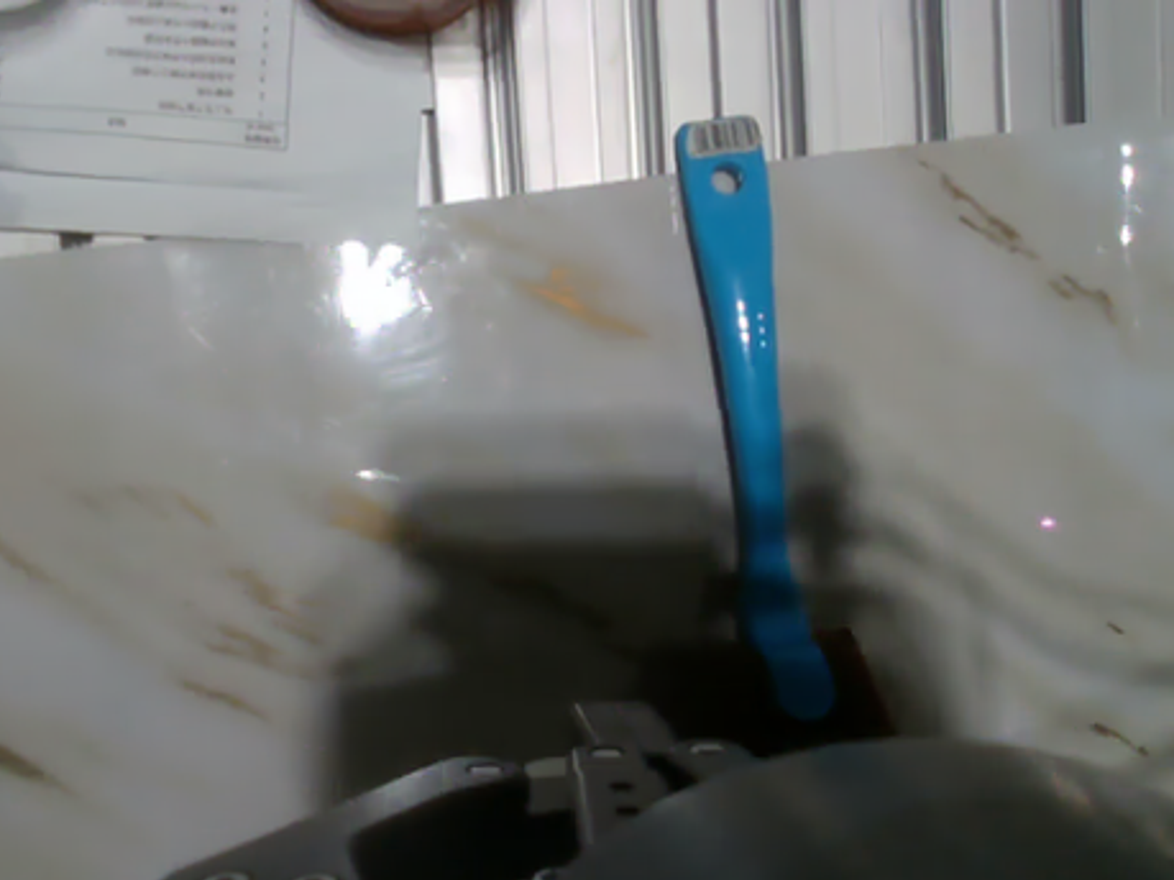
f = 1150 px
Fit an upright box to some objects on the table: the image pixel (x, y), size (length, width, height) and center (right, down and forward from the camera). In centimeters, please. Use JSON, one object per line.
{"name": "blue brush", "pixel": [722, 167], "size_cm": [18.3, 2.5, 2.6], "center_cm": [5.0, -0.7, 37.1]}

